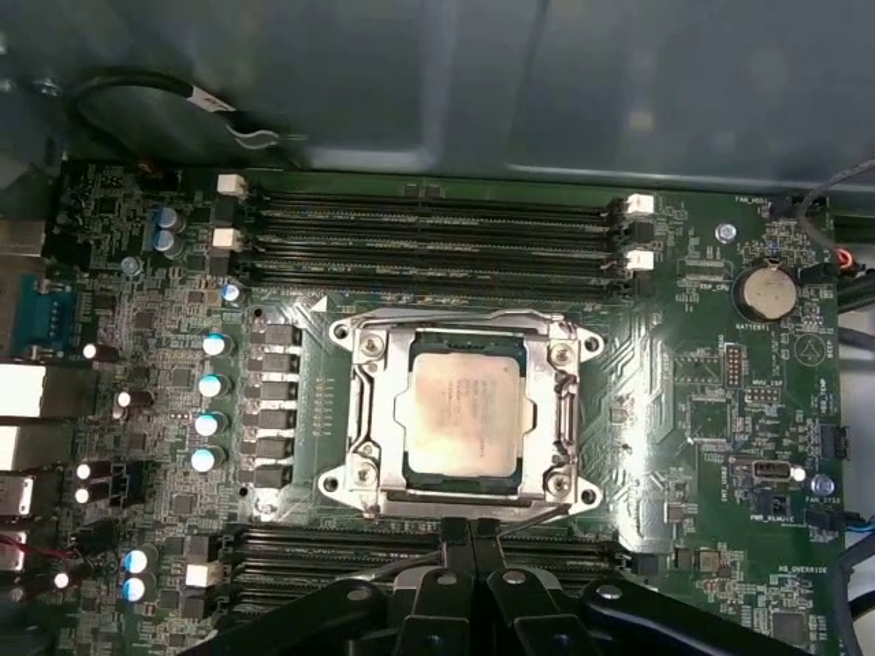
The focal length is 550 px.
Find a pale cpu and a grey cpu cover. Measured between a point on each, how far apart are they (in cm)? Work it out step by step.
Pale cpu: at (464, 407), depth ~ 19.3 cm
Grey cpu cover: at (554, 399), depth ~ 19.6 cm
Difference in the image plane ~ 3.3 cm
Depth difference = 19.6 - 19.3 = 0.3 cm
Total distance = sqrt(difference in the image plane**2 + depth difference**2) = sqrt(3.3**2 + 0.3**2) = 3.3 cm
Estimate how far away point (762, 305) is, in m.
0.201
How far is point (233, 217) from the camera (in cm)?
19.1
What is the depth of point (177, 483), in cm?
19.7
